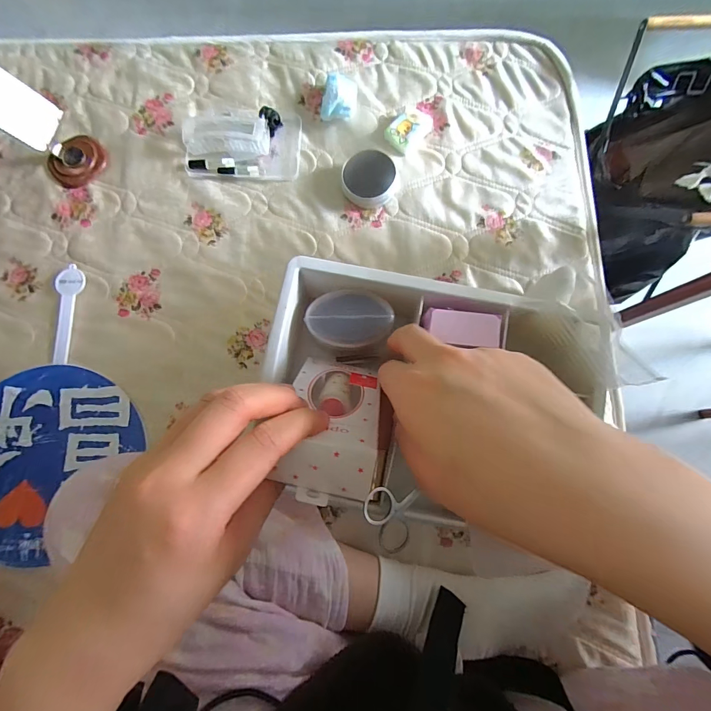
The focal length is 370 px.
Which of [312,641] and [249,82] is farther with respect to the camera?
[249,82]

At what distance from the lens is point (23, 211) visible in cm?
58.1

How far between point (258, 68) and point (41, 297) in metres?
0.499

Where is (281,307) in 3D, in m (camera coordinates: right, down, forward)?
(-0.051, -0.033, 0.255)

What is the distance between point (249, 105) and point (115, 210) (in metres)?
0.271

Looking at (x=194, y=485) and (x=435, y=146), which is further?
(x=435, y=146)

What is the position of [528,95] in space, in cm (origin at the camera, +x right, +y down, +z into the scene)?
(27.9, -42.0, 59.8)

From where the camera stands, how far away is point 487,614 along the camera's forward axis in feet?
1.401

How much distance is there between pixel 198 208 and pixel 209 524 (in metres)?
0.540

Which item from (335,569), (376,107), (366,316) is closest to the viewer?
(366,316)

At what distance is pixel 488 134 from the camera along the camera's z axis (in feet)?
1.927

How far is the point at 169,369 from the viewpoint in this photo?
0.515 m

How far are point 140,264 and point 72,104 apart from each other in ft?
1.030

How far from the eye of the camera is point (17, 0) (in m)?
1.288

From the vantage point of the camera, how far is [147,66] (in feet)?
2.029

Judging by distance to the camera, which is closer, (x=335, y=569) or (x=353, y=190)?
(x=335, y=569)

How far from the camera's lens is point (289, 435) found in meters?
0.181

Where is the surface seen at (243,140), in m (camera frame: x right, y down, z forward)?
(-0.171, -0.329, 0.566)

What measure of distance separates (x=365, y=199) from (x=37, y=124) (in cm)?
45.8

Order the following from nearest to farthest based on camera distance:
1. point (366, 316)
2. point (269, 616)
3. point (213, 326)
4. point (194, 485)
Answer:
point (194, 485) < point (366, 316) < point (269, 616) < point (213, 326)

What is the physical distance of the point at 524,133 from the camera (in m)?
0.589

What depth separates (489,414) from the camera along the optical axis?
15.4cm

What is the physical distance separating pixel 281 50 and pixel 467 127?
335 millimetres
